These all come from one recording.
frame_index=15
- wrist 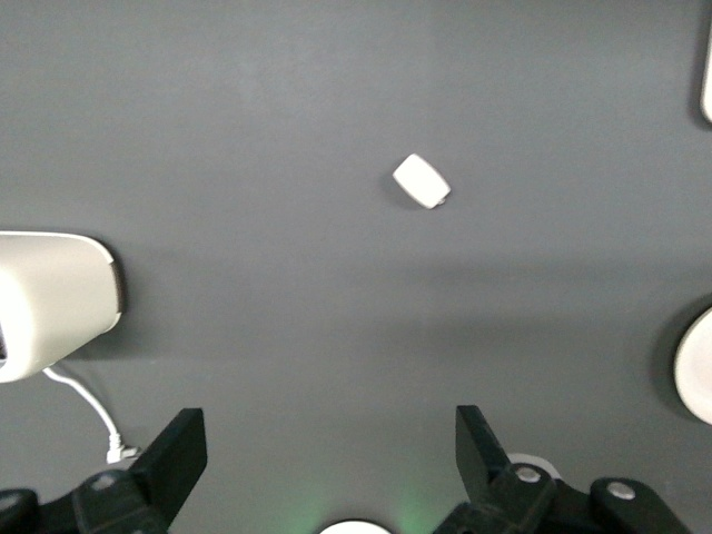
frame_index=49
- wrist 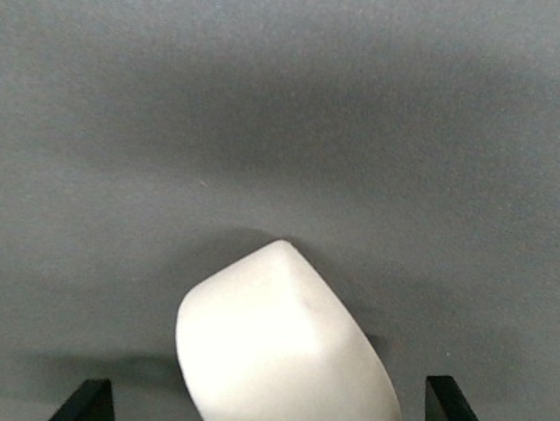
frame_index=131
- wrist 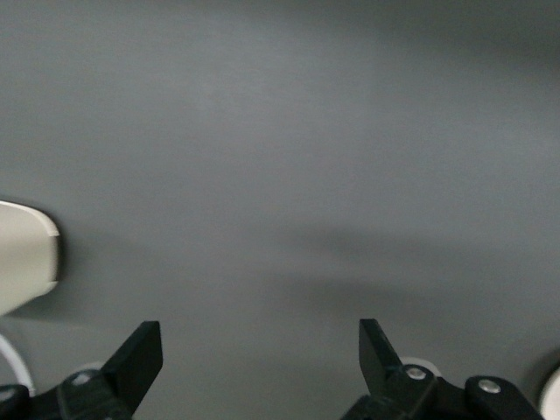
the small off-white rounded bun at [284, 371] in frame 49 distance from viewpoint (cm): 12.6
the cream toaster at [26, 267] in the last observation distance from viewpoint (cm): 42.9
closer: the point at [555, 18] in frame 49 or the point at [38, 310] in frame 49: point at [555, 18] in frame 49
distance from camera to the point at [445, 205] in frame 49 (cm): 13.9
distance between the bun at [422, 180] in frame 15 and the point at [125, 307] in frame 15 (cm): 43.0
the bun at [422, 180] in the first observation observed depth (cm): 48.9
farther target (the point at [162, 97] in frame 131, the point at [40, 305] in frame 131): point at [40, 305] in frame 131
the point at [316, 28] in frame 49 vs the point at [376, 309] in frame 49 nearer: point at [316, 28] in frame 49
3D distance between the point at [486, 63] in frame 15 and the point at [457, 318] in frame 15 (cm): 30.7
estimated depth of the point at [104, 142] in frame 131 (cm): 46.5
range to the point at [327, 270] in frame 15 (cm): 55.6
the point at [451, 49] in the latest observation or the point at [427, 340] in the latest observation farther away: point at [427, 340] in the latest observation
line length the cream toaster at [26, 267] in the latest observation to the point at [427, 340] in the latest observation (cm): 55.8
